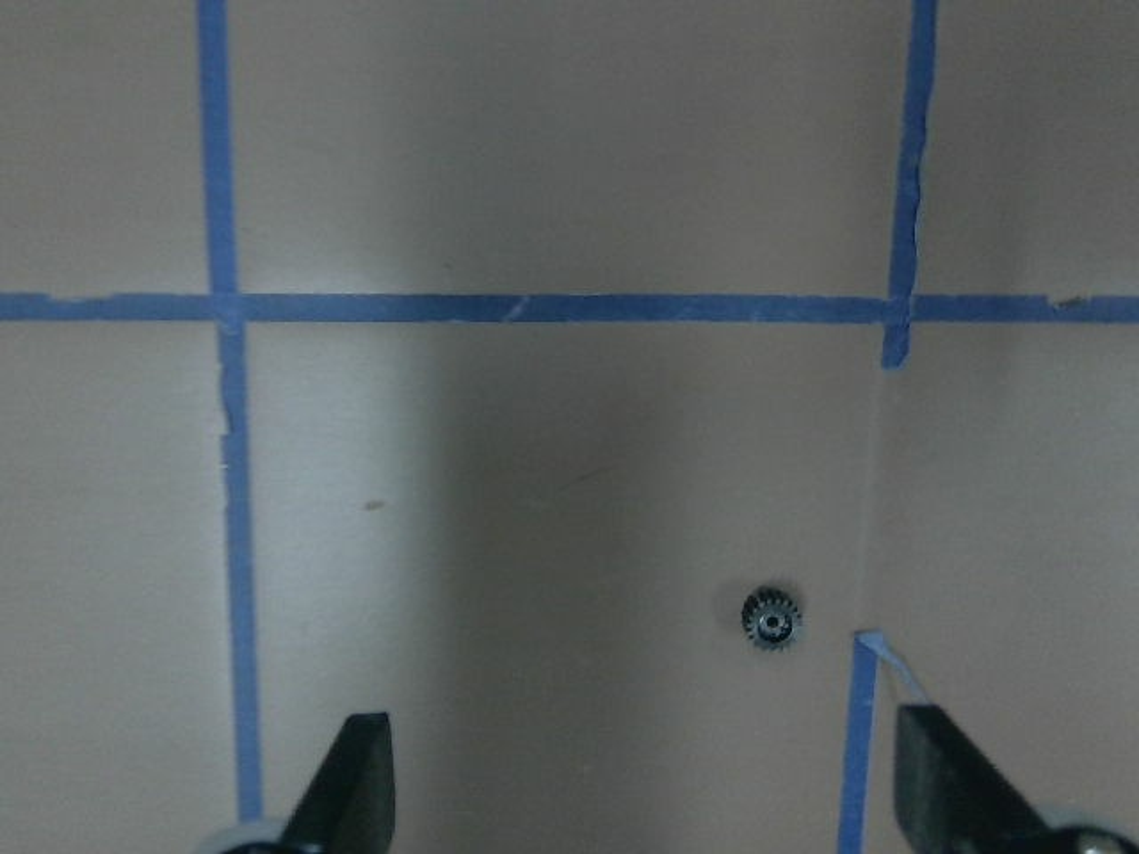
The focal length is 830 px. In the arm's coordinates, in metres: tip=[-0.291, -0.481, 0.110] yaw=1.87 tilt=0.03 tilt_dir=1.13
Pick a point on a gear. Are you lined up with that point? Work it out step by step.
Gear: at (773, 618)
Going straight down, the gripper lands at: (600, 529)
Error right in the picture ≈ 0.065 m
Error up in the picture ≈ -0.036 m
Picture right, in the arm's axes = (cos(yaw), sin(yaw)) = (cos(1.87), sin(1.87)) = (-0.295, 0.956)
Picture up, in the arm's axes = (-sin(yaw), cos(yaw)) = (-0.956, -0.295)
Move = error right × picture right + error up × picture up = 0.065 × (-0.295, 0.956) + (-0.036) × (-0.956, -0.295) = (0.015, 0.073) m
Goal = tip + move = (-0.291, -0.481) + (0.015, 0.073) = (-0.276, -0.408) m
Distance to move = √(0.015² + 0.073²) = 0.075 m
Lined up (within 0.02 m)? 0.075 ≥ 0.02, so no
